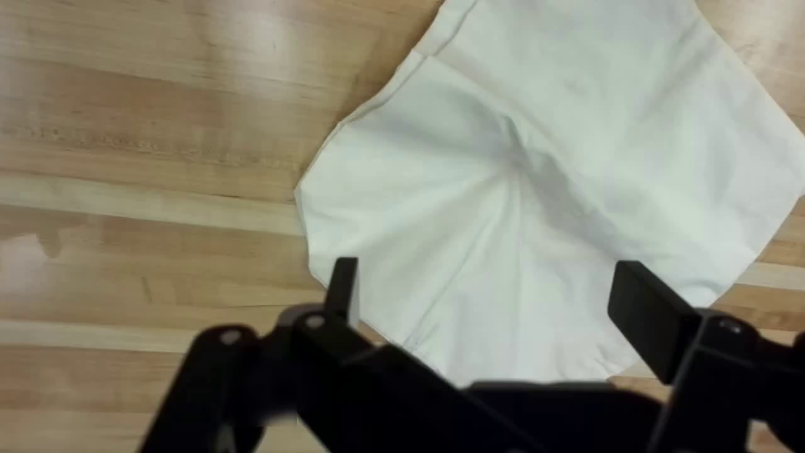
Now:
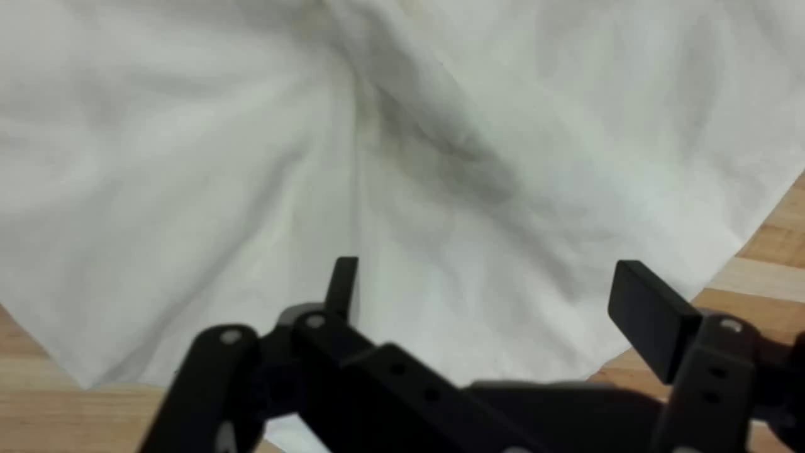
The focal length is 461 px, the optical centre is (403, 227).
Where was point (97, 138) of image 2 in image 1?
[387, 218]
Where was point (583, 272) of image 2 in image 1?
hidden
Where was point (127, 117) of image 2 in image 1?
[404, 207]
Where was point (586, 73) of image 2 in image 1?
[654, 163]
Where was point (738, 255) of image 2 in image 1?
[757, 261]
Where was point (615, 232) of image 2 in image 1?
[674, 253]
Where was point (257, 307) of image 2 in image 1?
[461, 307]
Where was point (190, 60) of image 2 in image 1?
[440, 176]
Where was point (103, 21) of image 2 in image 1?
[403, 162]
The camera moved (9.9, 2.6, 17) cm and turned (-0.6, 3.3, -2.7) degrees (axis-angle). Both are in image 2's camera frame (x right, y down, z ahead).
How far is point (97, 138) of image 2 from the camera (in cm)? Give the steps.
Same point in image 1: (387, 218)
Lens distortion: small
Corrected for the turn = (387, 218) rotated by (0.6, -3.3, 2.7) degrees = (361, 212)
Shift in x = 361 - 97 = 264 px
Pixels from centre = 361 - 403 = -42 px
Depth = (focal length * move right - pixels from centre * move ahead) / shift = (461 * 9.9 - (-42) * 17) / 264 = (4563.9 - (-714)) / 264 = 5277.9 / 264 = 20.0 cm
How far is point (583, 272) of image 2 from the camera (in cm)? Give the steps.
Same point in image 1: hidden, so can't triangulate
Depth ≈ 25.7 cm
